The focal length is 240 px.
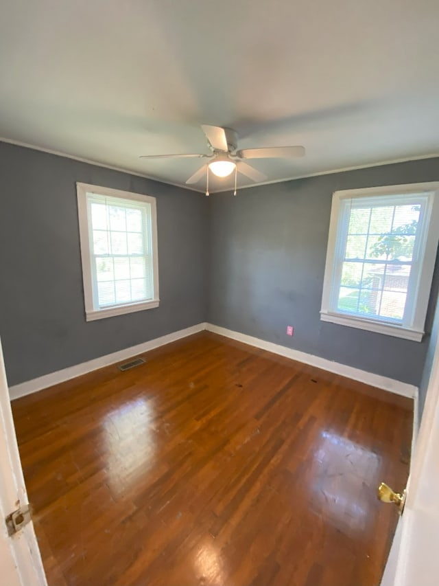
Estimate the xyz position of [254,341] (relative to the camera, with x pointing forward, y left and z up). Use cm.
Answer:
(373, -54, -74)

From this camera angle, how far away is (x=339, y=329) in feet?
9.60

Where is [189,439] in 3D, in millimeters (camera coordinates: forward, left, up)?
(1927, 237, -1162)

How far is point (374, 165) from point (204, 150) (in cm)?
177

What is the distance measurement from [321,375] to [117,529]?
7.98 feet

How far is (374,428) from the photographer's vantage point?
211 cm

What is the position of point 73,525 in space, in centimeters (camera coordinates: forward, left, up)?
(132, 79, -126)

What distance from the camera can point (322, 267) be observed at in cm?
298

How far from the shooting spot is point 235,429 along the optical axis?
2.05m

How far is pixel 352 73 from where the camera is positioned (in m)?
1.23

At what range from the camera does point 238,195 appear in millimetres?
3633

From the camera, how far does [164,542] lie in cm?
125

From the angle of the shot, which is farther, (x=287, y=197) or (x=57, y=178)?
(x=287, y=197)

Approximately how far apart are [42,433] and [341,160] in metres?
3.66

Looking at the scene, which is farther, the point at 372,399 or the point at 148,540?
the point at 372,399

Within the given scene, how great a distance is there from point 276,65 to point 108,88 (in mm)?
947

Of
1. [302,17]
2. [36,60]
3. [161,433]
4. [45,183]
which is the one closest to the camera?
[302,17]

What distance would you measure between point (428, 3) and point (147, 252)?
304 cm

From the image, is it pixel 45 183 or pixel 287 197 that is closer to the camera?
pixel 45 183

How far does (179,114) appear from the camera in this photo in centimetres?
164

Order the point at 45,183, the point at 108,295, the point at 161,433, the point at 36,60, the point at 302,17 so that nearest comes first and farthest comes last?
the point at 302,17, the point at 36,60, the point at 161,433, the point at 45,183, the point at 108,295

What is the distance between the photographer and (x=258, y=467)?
1.69 metres

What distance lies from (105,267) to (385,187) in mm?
3190
